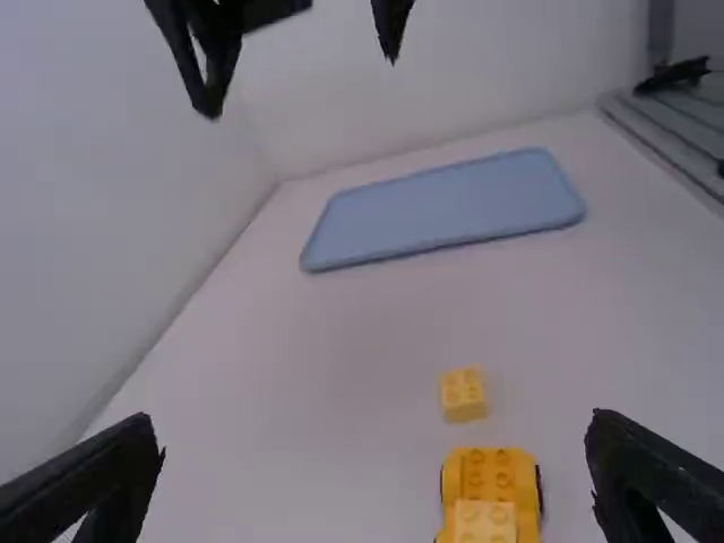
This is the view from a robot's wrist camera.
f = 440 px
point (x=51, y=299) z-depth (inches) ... 18.6
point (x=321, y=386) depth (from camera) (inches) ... 16.4
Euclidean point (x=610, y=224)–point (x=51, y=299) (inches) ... 24.8
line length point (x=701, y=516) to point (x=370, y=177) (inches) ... 33.8
